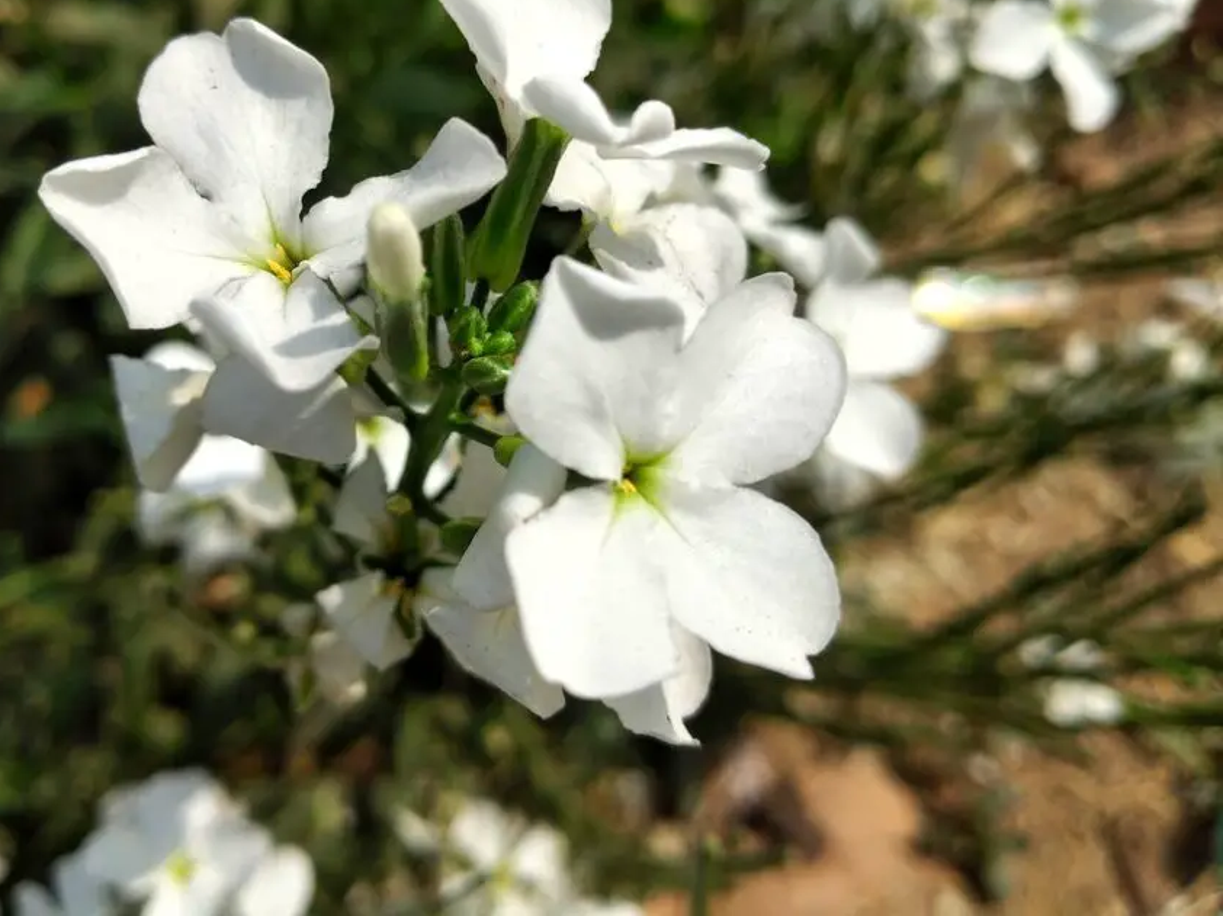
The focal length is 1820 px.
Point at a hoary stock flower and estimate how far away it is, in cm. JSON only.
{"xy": [668, 482], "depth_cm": 10.4}
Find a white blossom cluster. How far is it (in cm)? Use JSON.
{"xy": [487, 369], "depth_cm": 10.5}
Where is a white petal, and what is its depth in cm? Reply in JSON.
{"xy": [243, 122], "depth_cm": 10.8}
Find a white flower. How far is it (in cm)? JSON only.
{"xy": [246, 201], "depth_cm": 10.9}
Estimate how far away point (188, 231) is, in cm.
10.8
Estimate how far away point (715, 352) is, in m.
0.101
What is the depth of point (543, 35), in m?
0.111
